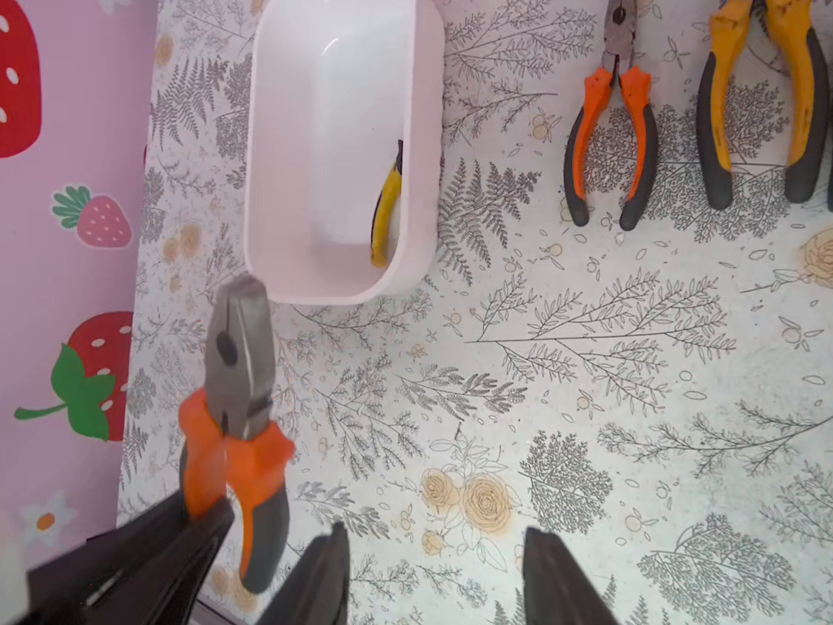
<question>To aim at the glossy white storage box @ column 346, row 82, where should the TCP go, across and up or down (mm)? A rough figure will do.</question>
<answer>Slide 80 mm left and 71 mm up.</answer>
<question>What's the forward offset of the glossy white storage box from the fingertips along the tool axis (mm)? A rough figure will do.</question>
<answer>Around 396 mm to go.</answer>
